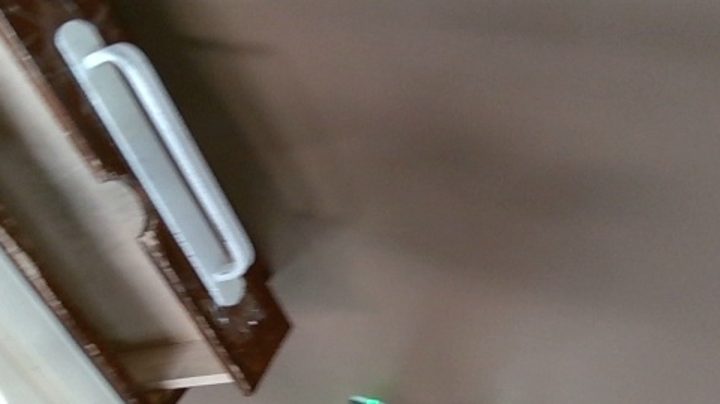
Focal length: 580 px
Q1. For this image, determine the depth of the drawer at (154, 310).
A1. About 19.1 inches.

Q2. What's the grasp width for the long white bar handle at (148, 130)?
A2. 1.7 inches, roughly.

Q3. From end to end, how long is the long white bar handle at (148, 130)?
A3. About 7.9 inches, I think.

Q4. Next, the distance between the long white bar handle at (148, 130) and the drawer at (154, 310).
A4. Somewhere around 6.8 inches.

